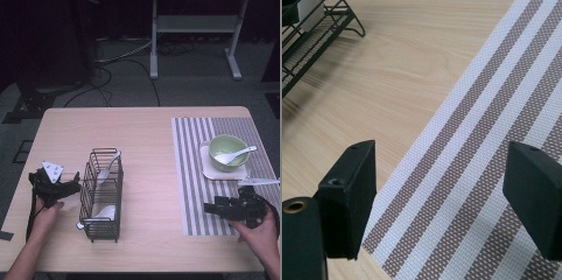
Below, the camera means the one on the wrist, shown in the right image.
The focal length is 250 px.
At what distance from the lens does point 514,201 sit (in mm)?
93

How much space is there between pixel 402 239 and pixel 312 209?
10.8 centimetres

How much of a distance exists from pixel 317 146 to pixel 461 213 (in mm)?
162

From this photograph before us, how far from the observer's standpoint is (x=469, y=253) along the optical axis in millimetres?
140

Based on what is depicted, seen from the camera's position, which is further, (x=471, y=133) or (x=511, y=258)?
(x=471, y=133)

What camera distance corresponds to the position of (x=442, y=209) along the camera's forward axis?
159 millimetres

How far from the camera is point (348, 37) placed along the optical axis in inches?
13.43

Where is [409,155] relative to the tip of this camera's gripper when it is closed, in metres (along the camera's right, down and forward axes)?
(-0.015, 0.005, 0.079)

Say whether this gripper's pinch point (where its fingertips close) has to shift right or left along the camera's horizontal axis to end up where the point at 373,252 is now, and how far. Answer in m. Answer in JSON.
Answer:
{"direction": "left", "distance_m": 0.038}

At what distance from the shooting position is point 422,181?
0.176 m

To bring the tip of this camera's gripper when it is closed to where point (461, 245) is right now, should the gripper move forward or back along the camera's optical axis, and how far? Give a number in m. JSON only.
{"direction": "forward", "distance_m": 0.031}

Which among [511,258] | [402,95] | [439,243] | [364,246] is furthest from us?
[402,95]

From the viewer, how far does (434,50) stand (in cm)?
24.2

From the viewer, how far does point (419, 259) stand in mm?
150

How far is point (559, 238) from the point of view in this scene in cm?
7.0

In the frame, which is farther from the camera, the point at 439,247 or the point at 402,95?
the point at 402,95

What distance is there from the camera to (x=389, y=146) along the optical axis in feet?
0.672

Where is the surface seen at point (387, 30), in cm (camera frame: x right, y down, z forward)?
(-4.1, -13.1, 30.2)

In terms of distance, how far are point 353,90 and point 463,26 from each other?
0.128 m

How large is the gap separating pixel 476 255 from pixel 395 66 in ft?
0.629

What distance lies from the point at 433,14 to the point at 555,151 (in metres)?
0.203

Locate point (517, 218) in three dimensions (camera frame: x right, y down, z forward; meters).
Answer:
(0.051, 0.043, 0.138)

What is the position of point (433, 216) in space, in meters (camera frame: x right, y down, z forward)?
(0.007, 0.048, 0.160)

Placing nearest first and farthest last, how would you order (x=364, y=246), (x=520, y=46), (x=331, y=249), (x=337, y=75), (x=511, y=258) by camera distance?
(x=331, y=249), (x=511, y=258), (x=364, y=246), (x=520, y=46), (x=337, y=75)

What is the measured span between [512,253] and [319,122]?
0.222m

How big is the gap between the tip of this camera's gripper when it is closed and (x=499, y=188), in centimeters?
5.9
